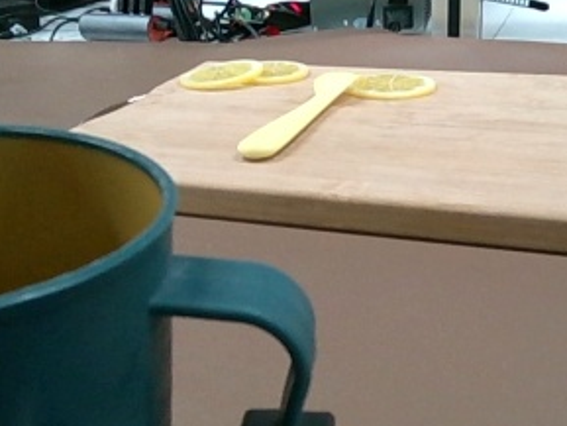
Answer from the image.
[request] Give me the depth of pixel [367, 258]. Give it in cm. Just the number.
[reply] 31.6
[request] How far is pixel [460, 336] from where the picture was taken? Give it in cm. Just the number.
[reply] 25.7
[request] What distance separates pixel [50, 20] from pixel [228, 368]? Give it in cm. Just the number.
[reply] 84.2
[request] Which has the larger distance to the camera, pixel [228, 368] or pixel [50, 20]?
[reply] pixel [50, 20]
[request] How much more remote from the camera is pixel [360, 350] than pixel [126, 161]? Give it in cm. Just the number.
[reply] 11.6
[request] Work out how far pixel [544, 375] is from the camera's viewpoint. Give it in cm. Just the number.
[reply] 23.4
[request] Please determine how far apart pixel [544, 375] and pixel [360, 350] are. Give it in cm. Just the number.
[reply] 6.0
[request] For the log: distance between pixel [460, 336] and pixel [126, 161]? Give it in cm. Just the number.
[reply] 15.7
